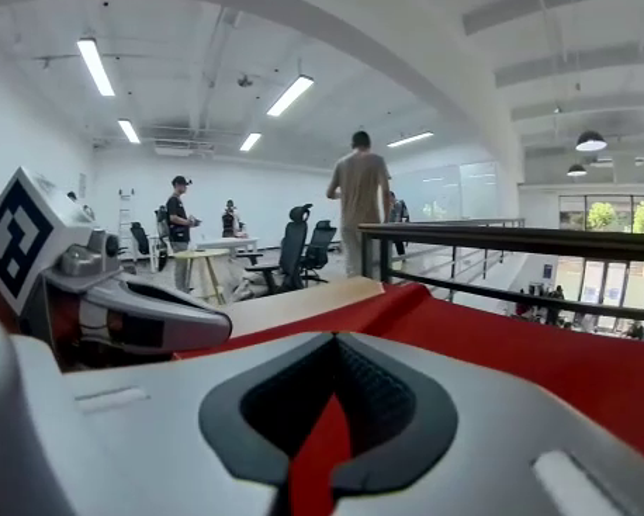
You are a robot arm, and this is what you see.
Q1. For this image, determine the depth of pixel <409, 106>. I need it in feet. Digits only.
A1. 14.0

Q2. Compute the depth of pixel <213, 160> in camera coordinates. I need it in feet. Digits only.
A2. 17.4

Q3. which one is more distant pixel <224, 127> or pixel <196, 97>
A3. pixel <224, 127>

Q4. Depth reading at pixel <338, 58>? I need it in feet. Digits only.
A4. 8.6

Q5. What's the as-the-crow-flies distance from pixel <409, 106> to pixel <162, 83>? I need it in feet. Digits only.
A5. 18.0

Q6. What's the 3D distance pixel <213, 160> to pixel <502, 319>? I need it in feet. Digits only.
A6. 21.9

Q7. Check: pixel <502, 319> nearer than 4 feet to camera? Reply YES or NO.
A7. YES.

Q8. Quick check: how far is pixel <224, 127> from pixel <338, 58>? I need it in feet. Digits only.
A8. 12.1

